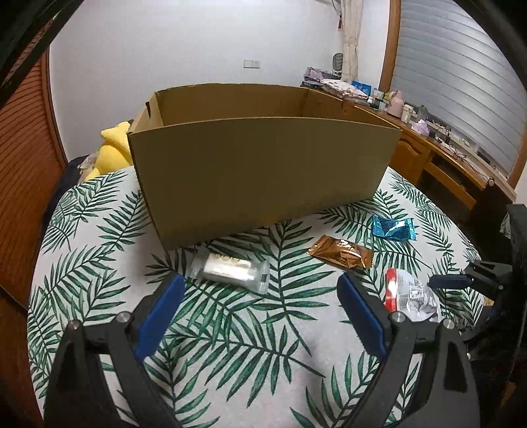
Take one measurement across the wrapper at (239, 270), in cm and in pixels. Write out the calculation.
True span ≈ 6.9 cm
Edges: (192, 260), (269, 277)
Span in the image = √((269 − 192)² + (277 − 260)²) = 79 px
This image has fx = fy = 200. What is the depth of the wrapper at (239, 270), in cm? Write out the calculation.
Depth = focal length × true span ÷ span in the image = 200 × 6.9 ÷ 79 = 17.5 cm
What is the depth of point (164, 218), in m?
0.16
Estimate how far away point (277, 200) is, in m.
0.20
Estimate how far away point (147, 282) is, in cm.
15.9
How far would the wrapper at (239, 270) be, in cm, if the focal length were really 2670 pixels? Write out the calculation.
Depth = focal length × true span ÷ span in the image = 2670 × 6.9 ÷ 79 = 233.2 cm
